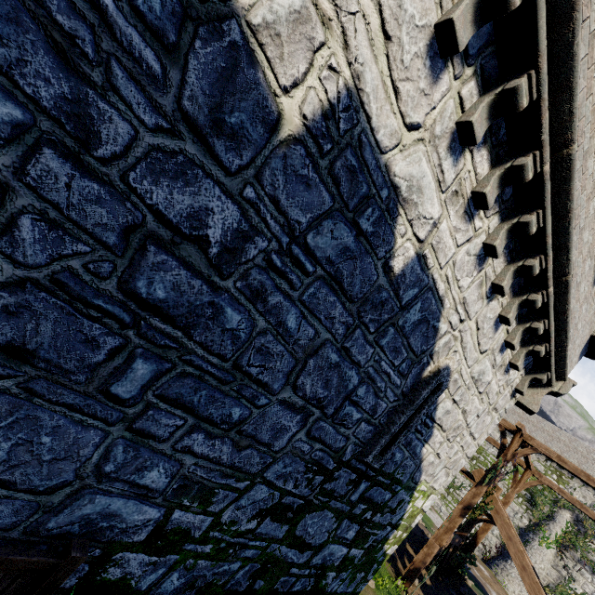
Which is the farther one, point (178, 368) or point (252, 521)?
point (252, 521)

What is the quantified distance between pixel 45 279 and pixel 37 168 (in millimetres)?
740

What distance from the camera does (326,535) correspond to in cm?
570

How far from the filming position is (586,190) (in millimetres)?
4734

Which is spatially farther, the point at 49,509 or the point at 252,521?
the point at 252,521

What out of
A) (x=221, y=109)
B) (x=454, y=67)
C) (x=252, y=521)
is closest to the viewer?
(x=221, y=109)

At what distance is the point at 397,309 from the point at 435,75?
2.74 metres

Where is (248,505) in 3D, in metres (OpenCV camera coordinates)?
(-0.69, 2.93, 4.19)

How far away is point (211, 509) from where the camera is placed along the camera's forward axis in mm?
3846

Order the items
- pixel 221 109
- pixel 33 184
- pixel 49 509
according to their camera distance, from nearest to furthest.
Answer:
pixel 33 184 → pixel 221 109 → pixel 49 509

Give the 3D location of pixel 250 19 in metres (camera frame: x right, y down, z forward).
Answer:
(-0.34, -2.02, 2.16)

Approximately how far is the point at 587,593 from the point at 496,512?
2673 centimetres

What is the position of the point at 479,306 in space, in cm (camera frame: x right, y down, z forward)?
(331, 16, 541)

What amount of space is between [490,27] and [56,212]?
4615 millimetres

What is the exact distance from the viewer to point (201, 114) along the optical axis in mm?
2227

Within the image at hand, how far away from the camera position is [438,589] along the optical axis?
13.4 m

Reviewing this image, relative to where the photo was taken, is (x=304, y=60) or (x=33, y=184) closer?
(x=33, y=184)

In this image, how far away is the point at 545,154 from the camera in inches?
155

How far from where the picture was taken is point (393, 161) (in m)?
3.27

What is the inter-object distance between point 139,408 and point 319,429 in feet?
8.34

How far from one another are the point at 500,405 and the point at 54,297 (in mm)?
9730

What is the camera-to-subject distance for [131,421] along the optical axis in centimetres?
285

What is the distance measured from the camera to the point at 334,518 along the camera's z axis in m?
5.61
